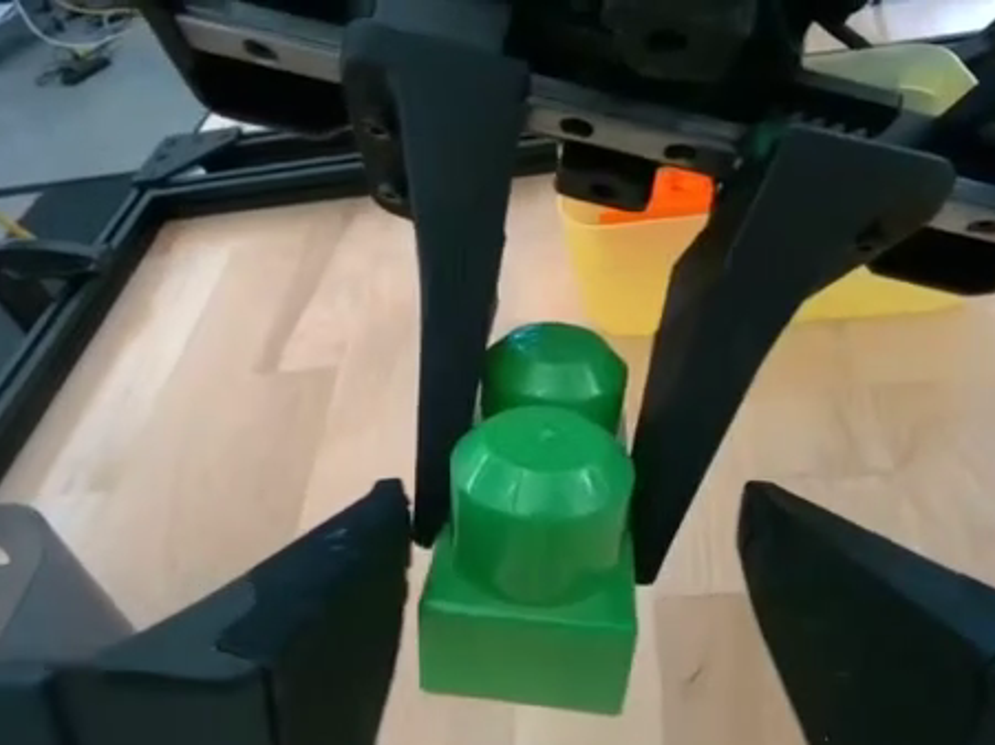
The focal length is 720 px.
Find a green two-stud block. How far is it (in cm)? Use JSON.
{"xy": [530, 585], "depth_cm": 9.5}
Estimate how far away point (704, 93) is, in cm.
12.7
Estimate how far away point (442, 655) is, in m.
0.101
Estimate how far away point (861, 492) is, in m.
0.258
